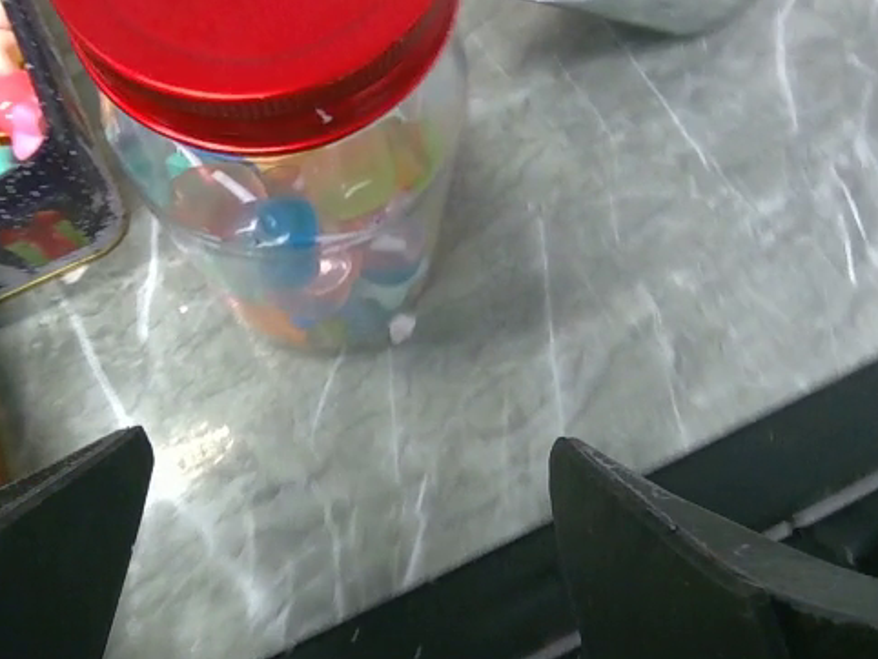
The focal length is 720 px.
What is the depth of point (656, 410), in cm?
21.8
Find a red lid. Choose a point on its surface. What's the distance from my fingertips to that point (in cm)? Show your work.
Where the fingertips would meet: pixel (346, 453), depth ≈ 14.9 cm
Red lid: pixel (245, 40), depth ≈ 9.9 cm
Forward = object depth − fingertip depth = 9.9 − 14.9 = -5.0 cm
Right of the fingertips ≈ -1.2 cm
Down from the fingertips ≈ -6.3 cm
Total distance = √(forward² + right² + down²) = √((-5.0)² + (-1.2)² + (-6.3)²) = 8.1 cm
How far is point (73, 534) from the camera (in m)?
0.11
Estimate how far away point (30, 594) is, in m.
0.10
